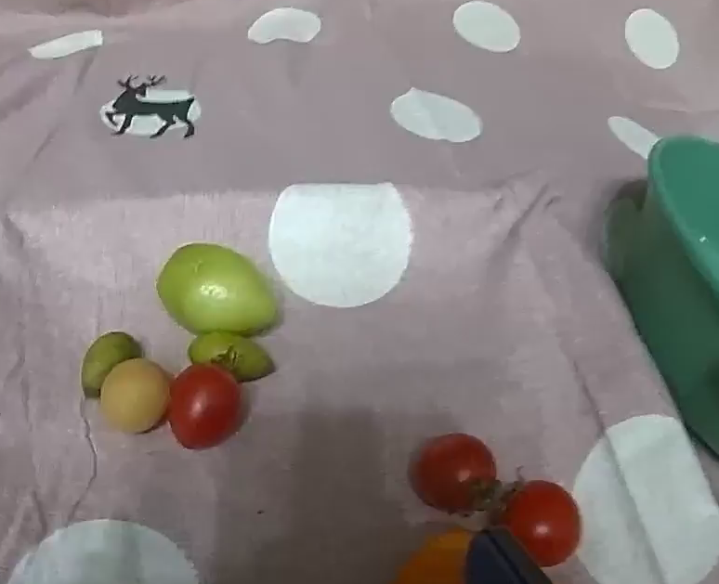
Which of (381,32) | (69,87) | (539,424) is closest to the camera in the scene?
(539,424)

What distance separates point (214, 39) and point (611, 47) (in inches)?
16.04

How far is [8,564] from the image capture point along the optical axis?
0.463ft

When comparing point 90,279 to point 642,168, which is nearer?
point 90,279

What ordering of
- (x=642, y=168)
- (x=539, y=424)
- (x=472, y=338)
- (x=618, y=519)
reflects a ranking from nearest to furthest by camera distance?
(x=618, y=519) → (x=539, y=424) → (x=472, y=338) → (x=642, y=168)

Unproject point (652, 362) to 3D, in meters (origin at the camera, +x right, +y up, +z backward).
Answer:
(0.128, -0.025, -0.221)

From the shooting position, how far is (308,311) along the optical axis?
252 millimetres

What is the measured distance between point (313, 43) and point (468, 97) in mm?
141

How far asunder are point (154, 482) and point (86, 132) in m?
0.238

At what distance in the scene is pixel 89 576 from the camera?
0.152 metres

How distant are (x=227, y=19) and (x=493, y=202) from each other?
34.6 centimetres

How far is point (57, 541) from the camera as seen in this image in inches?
6.18

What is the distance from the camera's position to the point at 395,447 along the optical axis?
210 millimetres

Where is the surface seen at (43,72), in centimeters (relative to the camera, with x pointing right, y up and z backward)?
(-24.1, 18.7, -38.4)

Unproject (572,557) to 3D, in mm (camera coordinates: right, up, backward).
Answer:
(83, -92, -184)

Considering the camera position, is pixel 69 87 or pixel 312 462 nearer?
pixel 312 462

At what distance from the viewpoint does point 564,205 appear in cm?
29.4

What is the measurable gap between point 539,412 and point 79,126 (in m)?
0.312

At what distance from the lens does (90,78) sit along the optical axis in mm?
384

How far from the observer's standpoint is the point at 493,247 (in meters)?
0.277

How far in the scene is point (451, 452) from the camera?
0.614 feet

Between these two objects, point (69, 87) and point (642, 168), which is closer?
point (69, 87)

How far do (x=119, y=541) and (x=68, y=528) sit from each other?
0.74 inches
